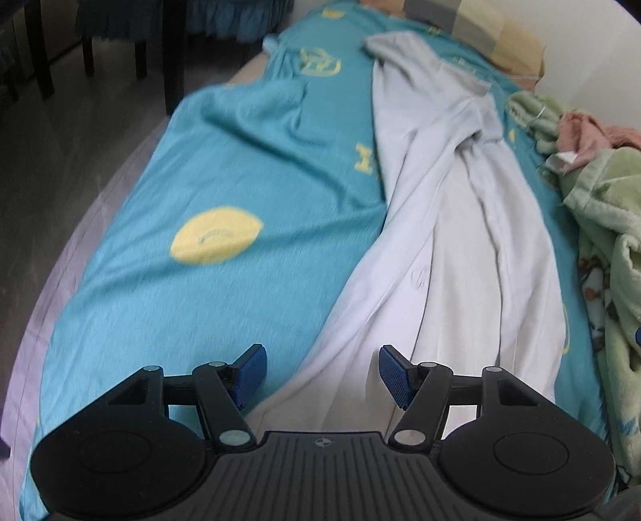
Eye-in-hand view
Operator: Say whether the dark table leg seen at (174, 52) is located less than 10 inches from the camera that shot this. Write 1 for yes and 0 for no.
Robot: 0
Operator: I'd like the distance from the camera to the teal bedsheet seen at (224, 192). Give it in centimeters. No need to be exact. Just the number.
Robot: 22
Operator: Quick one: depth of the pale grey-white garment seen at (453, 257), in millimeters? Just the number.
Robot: 232
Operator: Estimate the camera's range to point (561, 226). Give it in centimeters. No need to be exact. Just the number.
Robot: 44
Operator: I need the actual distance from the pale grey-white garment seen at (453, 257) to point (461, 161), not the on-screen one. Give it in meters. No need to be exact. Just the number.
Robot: 0.16
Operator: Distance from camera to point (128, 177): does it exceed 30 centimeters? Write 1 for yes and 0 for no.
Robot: 1
